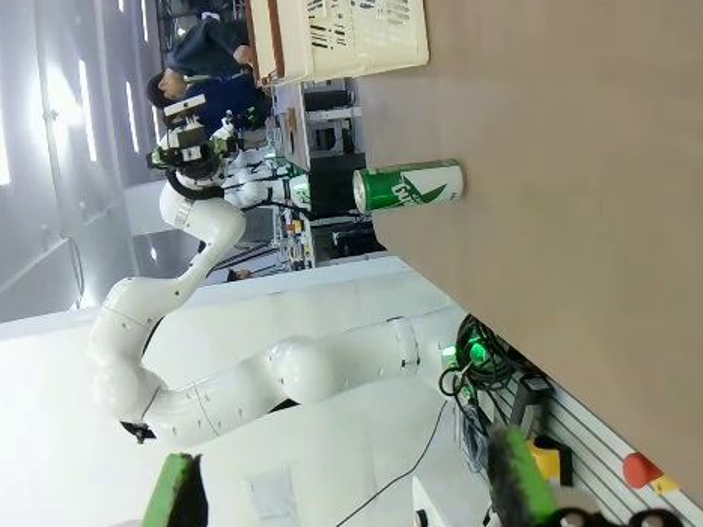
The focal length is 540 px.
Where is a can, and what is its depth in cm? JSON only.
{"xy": [420, 184], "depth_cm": 64.1}
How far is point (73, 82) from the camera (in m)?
3.88
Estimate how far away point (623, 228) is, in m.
0.39
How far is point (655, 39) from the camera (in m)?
0.30
